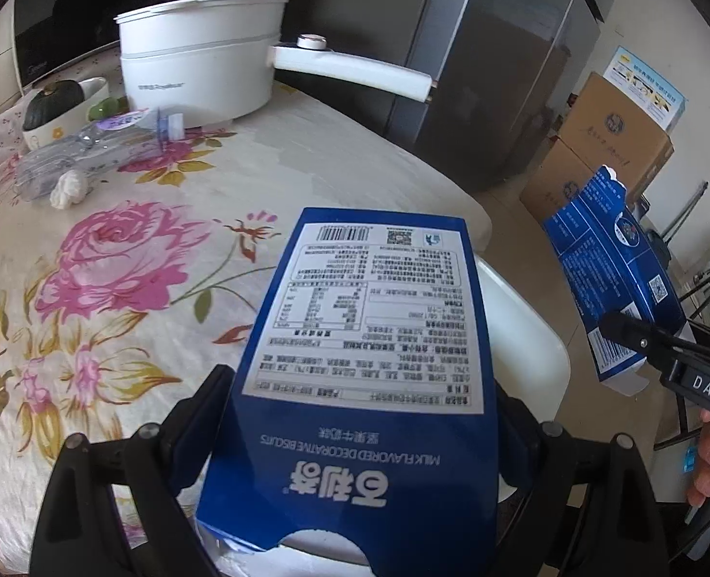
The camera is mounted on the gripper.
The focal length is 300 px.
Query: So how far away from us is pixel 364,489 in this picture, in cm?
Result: 7.2 centimetres
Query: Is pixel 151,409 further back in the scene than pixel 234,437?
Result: Yes
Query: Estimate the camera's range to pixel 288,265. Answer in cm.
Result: 13.0 centimetres
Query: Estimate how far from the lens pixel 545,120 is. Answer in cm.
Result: 75.7 centimetres
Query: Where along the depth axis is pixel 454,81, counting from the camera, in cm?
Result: 37.4 centimetres
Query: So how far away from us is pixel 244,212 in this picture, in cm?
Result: 23.6 centimetres
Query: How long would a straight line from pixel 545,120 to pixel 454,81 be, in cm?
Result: 68.3 centimetres
